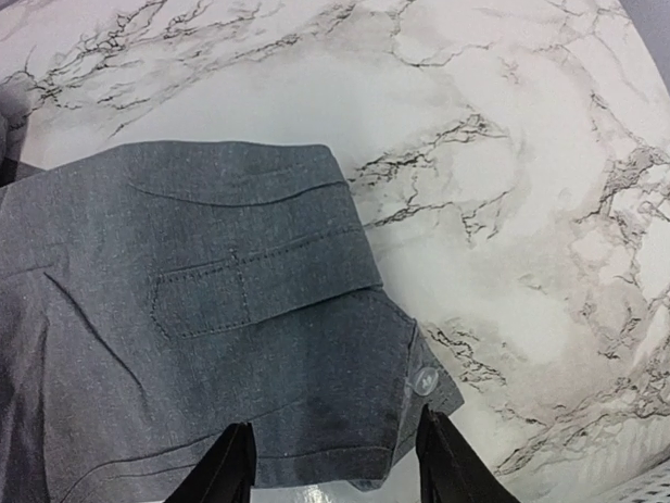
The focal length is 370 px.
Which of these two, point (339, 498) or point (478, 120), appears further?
point (478, 120)

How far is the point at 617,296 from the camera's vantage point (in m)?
0.149

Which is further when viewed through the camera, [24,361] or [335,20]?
[335,20]

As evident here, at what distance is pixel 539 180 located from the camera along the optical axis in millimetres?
154

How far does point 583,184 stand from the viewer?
156 mm

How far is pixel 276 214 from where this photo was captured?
135 millimetres

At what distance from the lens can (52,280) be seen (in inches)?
4.81

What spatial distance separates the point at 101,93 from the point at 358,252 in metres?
0.146

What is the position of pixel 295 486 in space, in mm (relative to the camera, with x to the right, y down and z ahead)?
(-15, 92, 127)

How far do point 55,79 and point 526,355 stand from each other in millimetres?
270

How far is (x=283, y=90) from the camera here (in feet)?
0.500

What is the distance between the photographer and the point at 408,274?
5.68 inches

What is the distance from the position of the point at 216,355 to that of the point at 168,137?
3.70 inches

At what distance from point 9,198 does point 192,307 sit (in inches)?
3.95

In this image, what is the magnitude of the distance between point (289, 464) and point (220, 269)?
0.259 ft

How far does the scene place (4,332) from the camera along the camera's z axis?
11.3 cm

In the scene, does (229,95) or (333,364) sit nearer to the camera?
(333,364)

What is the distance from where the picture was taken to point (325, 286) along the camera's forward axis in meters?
0.133

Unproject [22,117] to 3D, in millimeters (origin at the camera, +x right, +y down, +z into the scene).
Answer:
(-169, -73, 143)

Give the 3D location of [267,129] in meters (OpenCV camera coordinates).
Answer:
(-0.028, -0.051, 0.149)

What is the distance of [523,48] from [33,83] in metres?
0.273
